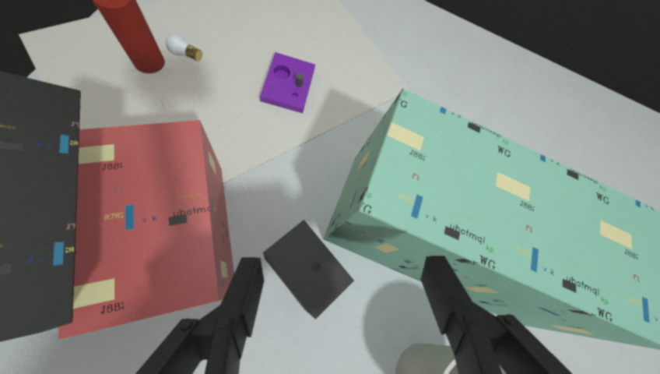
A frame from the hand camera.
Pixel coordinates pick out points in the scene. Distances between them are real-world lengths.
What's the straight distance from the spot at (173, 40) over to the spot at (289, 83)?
~0.137 m

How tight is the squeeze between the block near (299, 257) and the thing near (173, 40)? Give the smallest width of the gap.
~0.236 m

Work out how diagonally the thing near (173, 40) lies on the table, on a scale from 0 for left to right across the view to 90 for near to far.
~24°

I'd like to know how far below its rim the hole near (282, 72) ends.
~0.010 m

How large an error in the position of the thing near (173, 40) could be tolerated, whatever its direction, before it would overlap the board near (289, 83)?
~0.079 m

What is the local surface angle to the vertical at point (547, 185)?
~90°

